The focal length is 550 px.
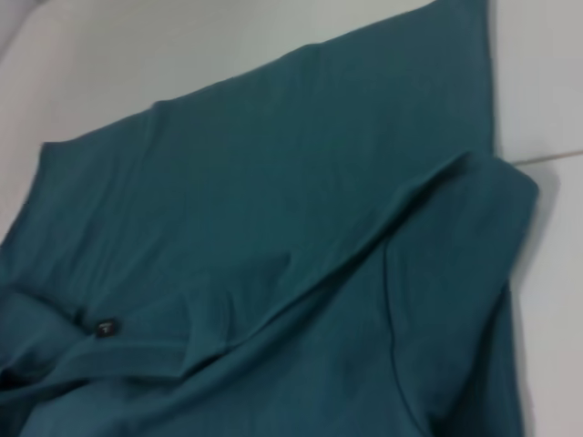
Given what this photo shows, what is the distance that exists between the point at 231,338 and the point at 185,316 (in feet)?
0.170

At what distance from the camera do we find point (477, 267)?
31.8 cm

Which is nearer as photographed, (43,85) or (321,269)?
(321,269)

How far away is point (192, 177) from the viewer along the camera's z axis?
0.511m

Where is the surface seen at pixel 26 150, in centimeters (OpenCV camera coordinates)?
(-35.4, -9.3, 73.1)

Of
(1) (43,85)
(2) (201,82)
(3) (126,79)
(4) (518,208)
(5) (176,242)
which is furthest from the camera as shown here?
(1) (43,85)

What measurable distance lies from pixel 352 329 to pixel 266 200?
0.477 feet

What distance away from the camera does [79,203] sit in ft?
1.912

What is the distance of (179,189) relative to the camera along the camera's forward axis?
510 mm

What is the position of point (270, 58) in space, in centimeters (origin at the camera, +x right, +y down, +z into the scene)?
(-2.7, -16.6, 56.4)

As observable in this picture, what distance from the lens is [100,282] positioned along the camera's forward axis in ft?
1.603

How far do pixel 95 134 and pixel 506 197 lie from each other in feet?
1.617

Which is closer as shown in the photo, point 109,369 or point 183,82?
point 109,369

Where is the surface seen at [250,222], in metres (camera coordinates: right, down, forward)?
(-0.037, 0.001, 0.437)

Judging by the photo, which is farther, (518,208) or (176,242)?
(176,242)

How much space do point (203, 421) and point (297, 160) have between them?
0.692 ft

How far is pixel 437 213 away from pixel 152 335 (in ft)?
0.752

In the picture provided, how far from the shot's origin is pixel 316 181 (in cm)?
42.6

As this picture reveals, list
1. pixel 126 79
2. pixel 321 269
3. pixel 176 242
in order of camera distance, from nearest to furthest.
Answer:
pixel 321 269 → pixel 176 242 → pixel 126 79

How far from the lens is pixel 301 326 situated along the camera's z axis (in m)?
0.357

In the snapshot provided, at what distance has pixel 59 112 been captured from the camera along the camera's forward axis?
74.8cm

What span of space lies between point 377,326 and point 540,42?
235mm

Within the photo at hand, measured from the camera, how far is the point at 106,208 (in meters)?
0.553
